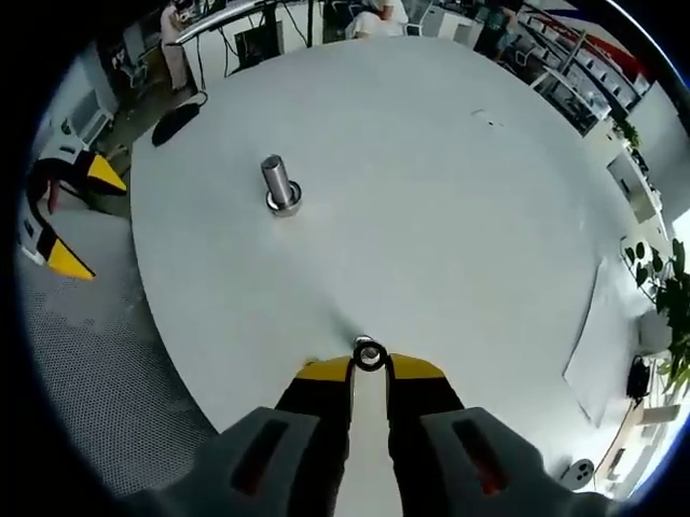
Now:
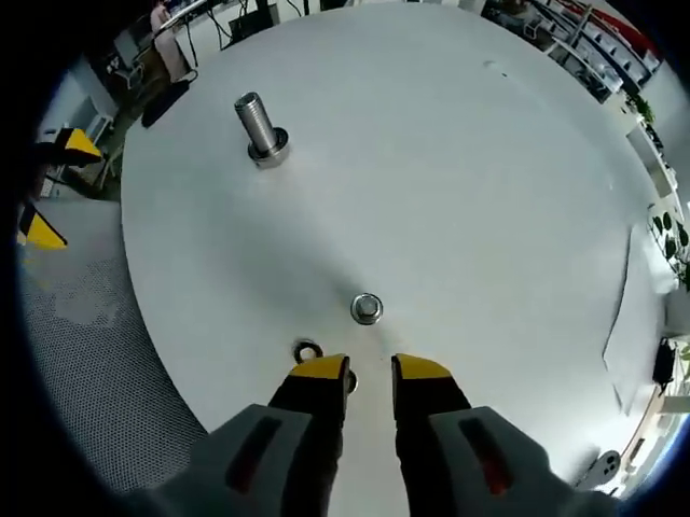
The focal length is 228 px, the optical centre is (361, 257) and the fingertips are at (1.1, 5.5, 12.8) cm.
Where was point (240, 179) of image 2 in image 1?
[255, 222]
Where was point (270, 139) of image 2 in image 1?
[286, 194]
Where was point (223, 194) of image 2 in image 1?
[240, 234]
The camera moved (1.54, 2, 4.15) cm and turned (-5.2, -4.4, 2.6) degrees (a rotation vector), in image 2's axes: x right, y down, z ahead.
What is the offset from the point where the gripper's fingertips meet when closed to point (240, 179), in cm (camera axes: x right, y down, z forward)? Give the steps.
Same point in image 1: (255, 222)
Lens distortion: too large to triangulate
Depth ≈ 17.2 cm
Right of the camera ≈ -10.6 cm
Down from the camera ≈ -6.8 cm
Offset = (right, down, depth) − fingertips = (-10.6, -6.8, 17.2) − (1.1, 5.5, 12.8) = (-11.7, -12.3, 4.4) cm
Would the fingertips close on that exact spot? no
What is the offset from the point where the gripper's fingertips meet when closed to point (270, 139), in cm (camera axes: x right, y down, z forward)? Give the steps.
Same point in image 1: (286, 194)
Lens distortion: too large to triangulate
Depth ≈ 15.1 cm
Right of the camera ≈ -7.1 cm
Down from the camera ≈ -9.2 cm
Offset = (right, down, depth) − fingertips = (-7.1, -9.2, 15.1) − (1.1, 5.5, 12.8) = (-8.2, -14.7, 2.3) cm
Would the fingertips close on that exact spot? no
